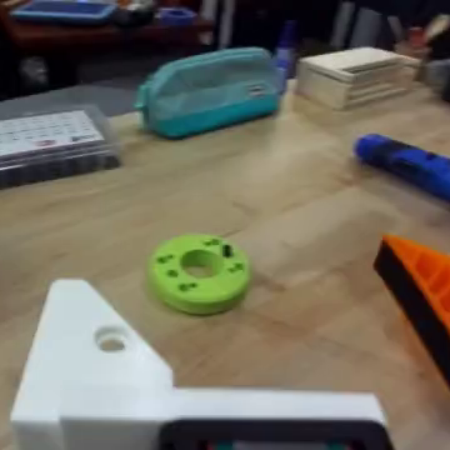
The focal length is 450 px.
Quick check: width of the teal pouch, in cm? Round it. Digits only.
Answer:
10
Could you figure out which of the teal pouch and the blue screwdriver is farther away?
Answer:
teal pouch
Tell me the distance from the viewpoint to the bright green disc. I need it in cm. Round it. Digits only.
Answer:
42
